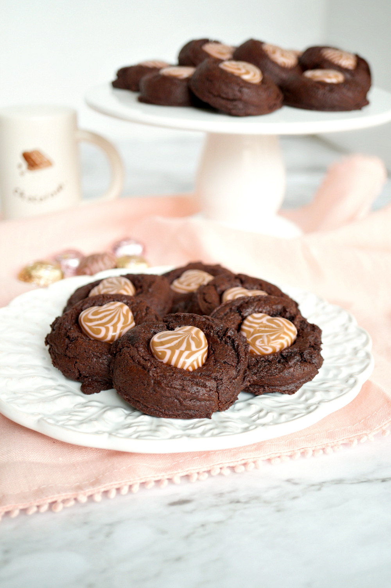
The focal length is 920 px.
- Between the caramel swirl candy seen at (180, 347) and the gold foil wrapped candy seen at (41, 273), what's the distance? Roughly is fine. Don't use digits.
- Twenty-one centimetres
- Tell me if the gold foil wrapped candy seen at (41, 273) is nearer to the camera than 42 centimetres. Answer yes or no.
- No
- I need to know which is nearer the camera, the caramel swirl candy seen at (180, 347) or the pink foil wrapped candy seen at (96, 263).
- The caramel swirl candy
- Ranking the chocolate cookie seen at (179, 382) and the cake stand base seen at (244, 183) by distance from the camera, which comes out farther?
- The cake stand base
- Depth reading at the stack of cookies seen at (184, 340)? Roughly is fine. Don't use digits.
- Forty-seven centimetres
